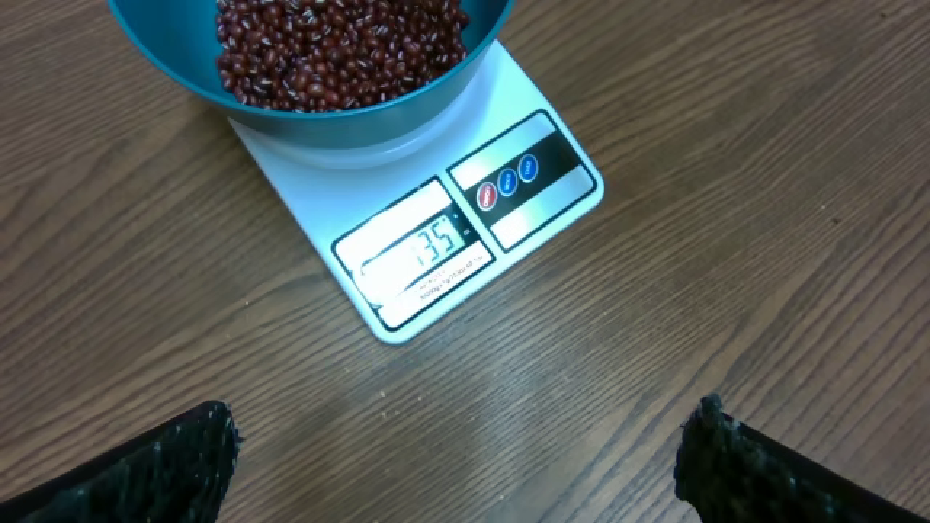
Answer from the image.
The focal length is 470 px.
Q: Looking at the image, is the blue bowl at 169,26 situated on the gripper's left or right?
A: left
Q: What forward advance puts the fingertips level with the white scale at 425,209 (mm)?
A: 165 mm
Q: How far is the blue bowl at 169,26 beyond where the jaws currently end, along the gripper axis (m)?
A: 0.158 m
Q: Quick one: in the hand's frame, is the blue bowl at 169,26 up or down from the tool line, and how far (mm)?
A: up: 75 mm
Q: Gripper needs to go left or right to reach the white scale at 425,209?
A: left
